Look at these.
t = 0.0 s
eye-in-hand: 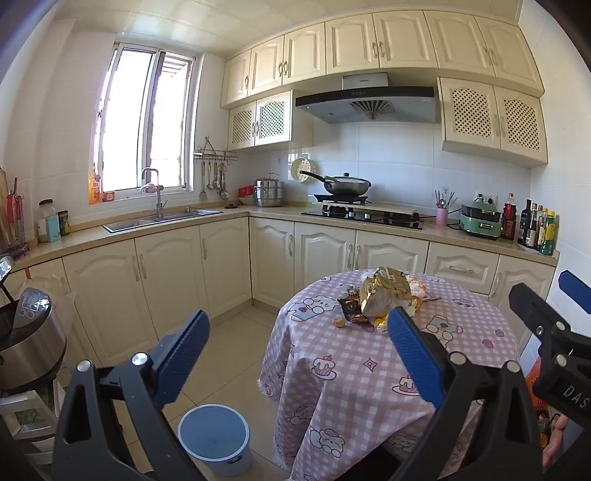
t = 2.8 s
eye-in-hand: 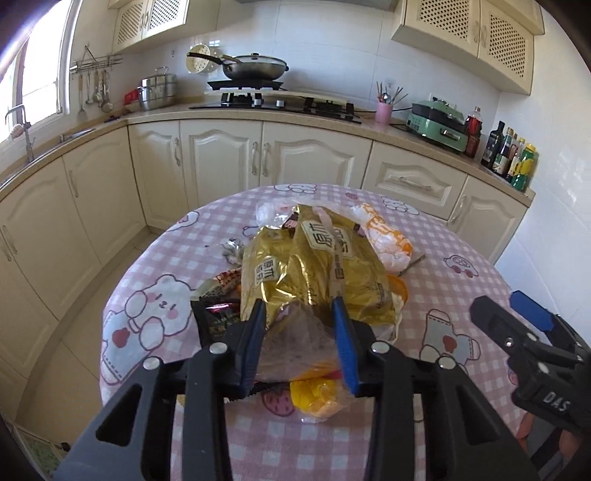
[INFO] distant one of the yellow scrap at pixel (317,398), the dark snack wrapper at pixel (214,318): The dark snack wrapper
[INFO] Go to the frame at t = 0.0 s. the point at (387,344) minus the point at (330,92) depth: -0.8 meters
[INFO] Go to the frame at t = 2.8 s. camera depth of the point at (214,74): 1.1 meters
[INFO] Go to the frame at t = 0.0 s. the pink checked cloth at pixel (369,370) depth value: 0.3 meters
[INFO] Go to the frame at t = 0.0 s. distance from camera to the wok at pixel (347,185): 1.4 meters
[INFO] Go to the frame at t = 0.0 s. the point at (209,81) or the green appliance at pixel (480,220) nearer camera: The green appliance at pixel (480,220)
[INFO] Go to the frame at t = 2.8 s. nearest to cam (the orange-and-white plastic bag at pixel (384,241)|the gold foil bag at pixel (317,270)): The gold foil bag
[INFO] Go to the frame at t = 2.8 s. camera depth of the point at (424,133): 0.8 meters
